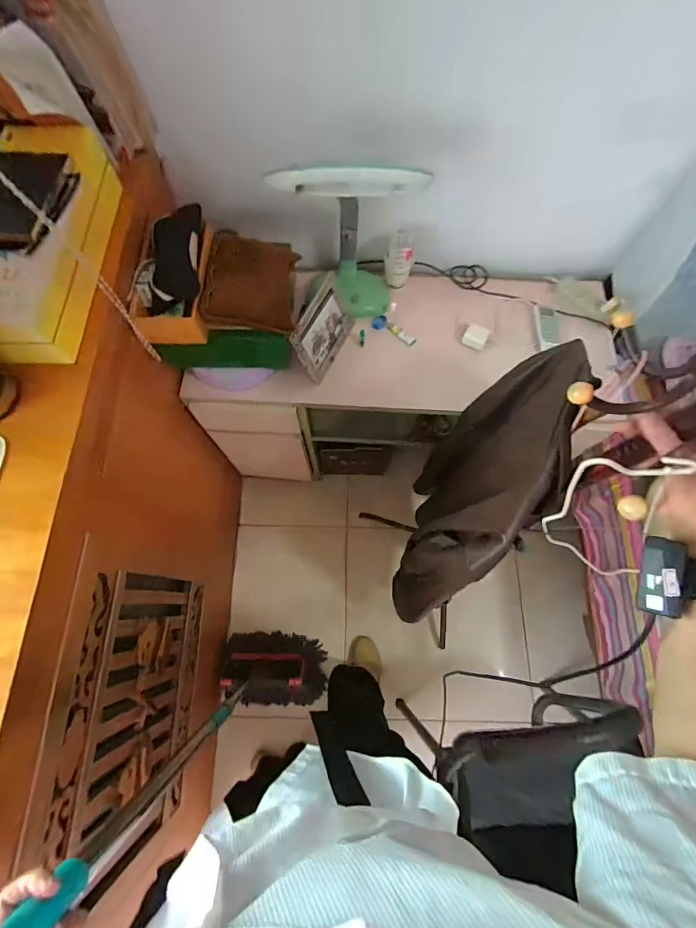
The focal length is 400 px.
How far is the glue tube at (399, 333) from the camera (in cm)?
96.4
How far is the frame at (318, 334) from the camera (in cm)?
90.3
